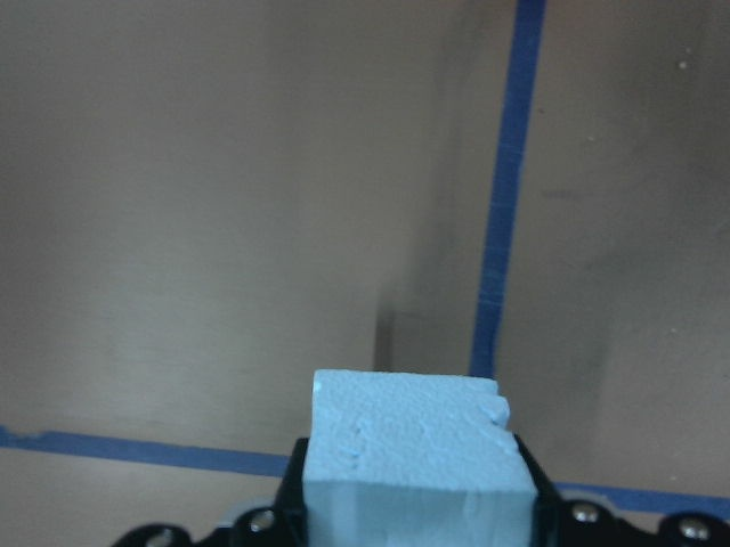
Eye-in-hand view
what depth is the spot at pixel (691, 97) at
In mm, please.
187 mm from the camera.

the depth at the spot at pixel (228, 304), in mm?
Depth: 205 mm.

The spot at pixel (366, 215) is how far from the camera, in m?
Looks like 0.198 m.

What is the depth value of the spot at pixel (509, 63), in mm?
Its depth is about 187 mm.

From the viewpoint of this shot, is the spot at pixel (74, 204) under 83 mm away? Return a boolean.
False

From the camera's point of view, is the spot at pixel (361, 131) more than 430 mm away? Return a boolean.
False

